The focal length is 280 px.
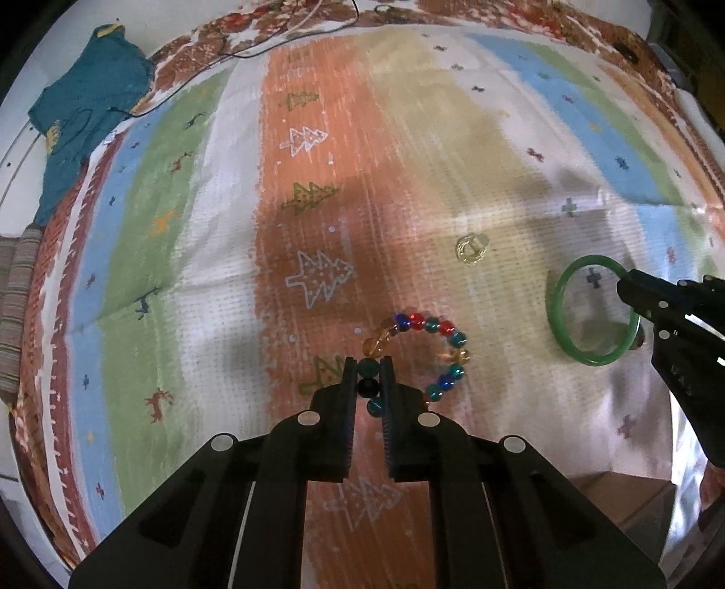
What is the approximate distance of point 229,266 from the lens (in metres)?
0.17

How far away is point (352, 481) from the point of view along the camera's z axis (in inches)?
4.98

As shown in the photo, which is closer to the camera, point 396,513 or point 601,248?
point 396,513

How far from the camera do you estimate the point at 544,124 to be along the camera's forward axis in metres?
0.20

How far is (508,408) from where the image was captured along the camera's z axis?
0.447ft

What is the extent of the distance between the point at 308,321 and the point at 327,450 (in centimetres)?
10.1

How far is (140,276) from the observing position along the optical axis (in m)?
0.18

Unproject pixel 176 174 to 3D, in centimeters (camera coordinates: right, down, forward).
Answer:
(-19.5, -12.7, 21.6)

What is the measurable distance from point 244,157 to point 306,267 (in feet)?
0.44

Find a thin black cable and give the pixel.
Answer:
[237, 55]

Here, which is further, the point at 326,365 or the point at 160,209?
the point at 160,209

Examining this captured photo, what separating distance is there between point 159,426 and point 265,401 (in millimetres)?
96

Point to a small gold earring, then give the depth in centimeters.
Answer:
[471,249], 16.7 centimeters

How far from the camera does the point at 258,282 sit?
0.554ft

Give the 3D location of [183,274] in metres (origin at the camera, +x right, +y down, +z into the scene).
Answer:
(-0.137, -0.018, 0.175)

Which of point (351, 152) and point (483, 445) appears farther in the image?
point (351, 152)

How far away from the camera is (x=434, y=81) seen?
22.6 cm

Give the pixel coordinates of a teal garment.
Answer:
(81, 108)

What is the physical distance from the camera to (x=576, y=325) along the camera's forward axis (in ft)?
0.47

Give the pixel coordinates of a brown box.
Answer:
[616, 493]
